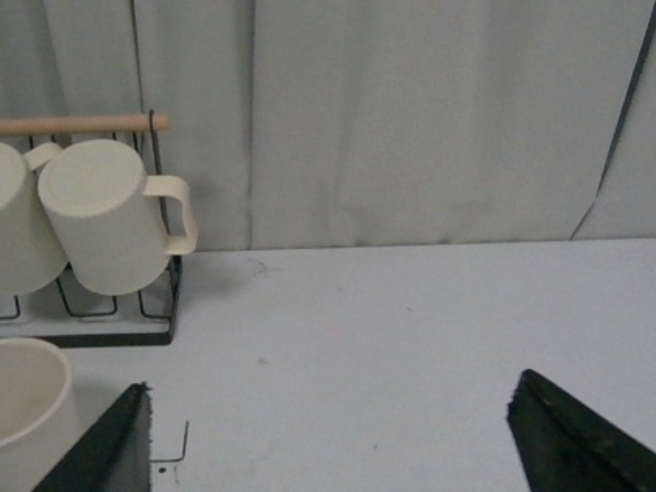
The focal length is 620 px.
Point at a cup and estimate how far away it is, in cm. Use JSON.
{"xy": [98, 195], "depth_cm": 42.2}
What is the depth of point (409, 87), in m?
0.535
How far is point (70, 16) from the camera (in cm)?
48.9
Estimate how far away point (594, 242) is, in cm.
64.9
